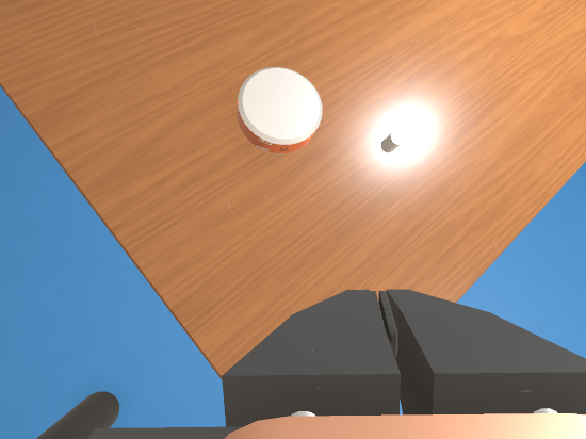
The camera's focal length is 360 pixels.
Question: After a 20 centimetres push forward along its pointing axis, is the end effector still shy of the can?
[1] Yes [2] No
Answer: 1

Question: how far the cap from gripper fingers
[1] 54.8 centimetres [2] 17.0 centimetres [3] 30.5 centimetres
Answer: 3

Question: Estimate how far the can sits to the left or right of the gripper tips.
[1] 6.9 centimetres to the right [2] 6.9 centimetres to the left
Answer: 2

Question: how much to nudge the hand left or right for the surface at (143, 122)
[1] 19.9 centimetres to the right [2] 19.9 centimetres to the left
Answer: 2

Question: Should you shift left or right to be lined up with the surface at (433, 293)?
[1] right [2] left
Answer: 1

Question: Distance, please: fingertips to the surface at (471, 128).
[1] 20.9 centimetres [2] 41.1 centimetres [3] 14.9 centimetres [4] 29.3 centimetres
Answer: 2

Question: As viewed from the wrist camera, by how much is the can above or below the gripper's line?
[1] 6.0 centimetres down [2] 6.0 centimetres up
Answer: 2

